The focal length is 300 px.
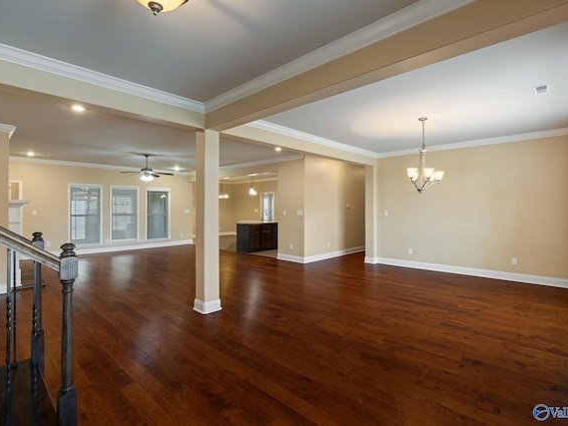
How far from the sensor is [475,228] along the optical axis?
6.03 metres

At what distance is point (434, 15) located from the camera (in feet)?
6.51

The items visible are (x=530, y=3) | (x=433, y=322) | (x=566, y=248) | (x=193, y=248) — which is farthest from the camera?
(x=193, y=248)

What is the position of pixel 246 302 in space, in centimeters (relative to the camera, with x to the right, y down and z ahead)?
(-56, 132, 434)

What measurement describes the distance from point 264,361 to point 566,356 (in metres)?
2.84

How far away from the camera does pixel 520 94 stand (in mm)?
3612

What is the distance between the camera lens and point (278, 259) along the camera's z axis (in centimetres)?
785

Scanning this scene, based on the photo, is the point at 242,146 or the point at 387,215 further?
the point at 387,215

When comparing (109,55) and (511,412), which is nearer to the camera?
(511,412)

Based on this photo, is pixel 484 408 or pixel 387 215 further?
pixel 387 215

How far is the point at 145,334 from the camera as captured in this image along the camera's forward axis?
126 inches

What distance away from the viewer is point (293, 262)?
7.42 metres

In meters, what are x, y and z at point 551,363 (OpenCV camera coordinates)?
(2.40, 1.36, 2.75)

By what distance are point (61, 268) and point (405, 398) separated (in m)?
2.45

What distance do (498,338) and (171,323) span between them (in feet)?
12.0

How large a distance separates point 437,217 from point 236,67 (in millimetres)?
5497

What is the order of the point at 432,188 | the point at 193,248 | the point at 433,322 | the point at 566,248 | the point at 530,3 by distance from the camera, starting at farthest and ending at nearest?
the point at 193,248
the point at 432,188
the point at 566,248
the point at 433,322
the point at 530,3

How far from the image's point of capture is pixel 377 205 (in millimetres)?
7481

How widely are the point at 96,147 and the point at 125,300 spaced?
3.68 metres

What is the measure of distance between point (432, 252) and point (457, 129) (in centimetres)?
277

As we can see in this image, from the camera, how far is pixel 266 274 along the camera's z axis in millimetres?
6123

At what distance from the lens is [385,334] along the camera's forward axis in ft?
10.9

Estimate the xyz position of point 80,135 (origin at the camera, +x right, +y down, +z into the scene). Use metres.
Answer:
(-3.66, -1.40, 5.20)
